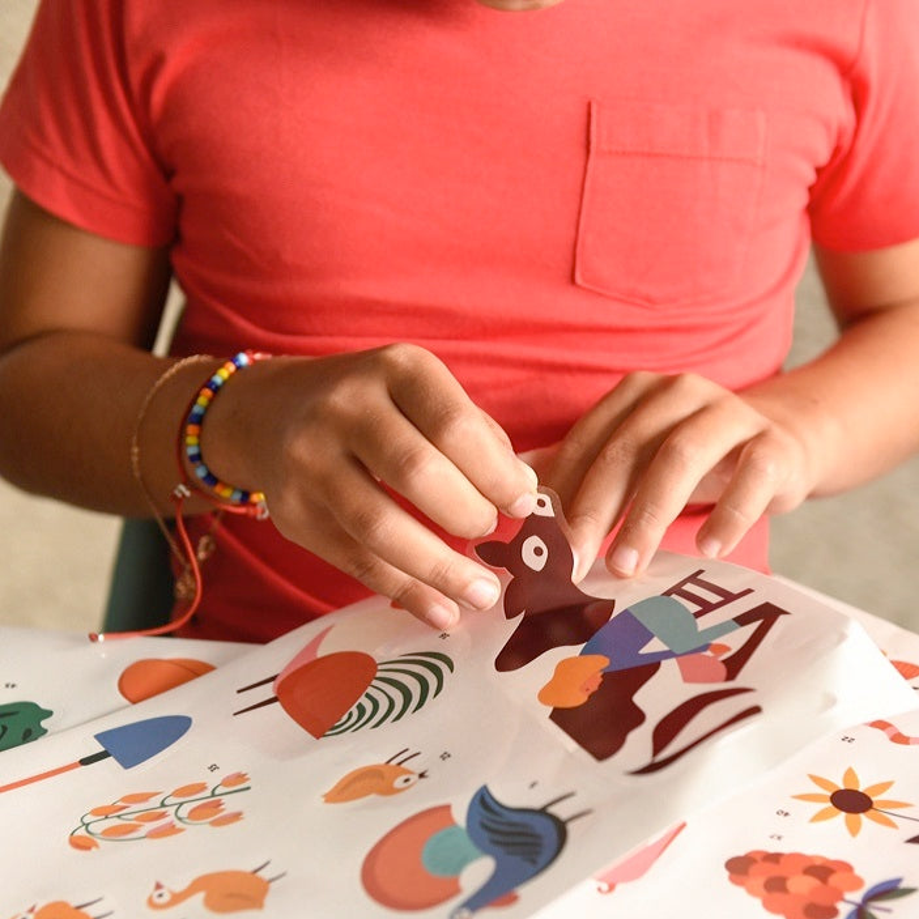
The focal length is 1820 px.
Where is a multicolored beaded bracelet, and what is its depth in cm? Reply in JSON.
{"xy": [195, 452], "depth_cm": 71.6}
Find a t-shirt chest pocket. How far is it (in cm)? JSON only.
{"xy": [668, 200], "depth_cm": 78.3}
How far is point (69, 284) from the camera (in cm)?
80.6
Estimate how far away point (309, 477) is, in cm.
65.5
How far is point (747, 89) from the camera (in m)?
0.776
